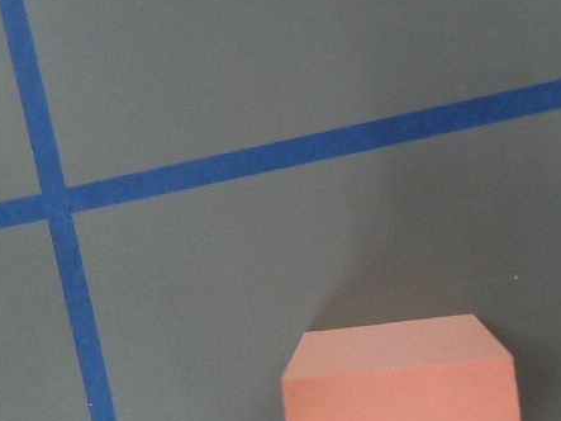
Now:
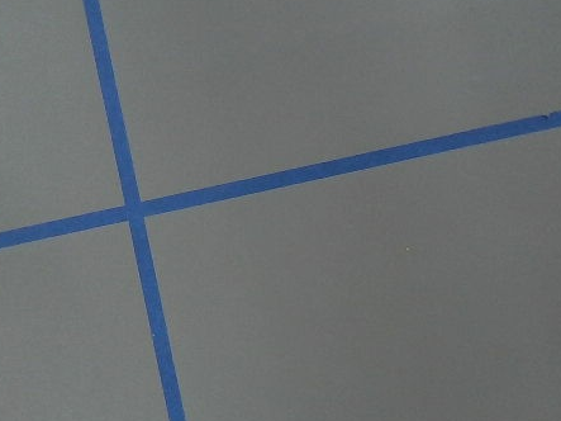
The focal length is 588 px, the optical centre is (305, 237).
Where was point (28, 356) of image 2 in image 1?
out of view
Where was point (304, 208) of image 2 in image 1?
[324, 229]
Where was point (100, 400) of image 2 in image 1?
out of view
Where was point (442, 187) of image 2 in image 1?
out of view
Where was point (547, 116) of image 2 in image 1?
out of view
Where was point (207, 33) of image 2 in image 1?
out of view
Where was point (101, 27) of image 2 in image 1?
out of view
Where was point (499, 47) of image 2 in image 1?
out of view
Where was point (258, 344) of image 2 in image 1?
out of view
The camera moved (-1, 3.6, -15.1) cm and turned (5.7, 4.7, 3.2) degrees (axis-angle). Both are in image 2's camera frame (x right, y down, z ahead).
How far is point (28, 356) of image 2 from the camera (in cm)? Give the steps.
Match in image 1: out of view, so can't triangulate
Depth by eye ≈ 36.4 cm
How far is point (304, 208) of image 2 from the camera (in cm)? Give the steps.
Match in image 1: (324, 229)
Lens distortion: small
Corrected for the turn = (324, 229) rotated by (-5.7, -4.7, -3.2) degrees = (277, 288)
Parallax in y = 288 − 208 = 80 px
Pixels from centre = 288 − 237 = 51 px
Depth = (focal length × move down − pixels from centre × move ahead) ÷ parallax = (588 × 3.6 − 51 × (-15.1)) ÷ 80 = (2116.8 − (-770.1)) ÷ 80 = 2886.9 ÷ 80 = 36.1 cm
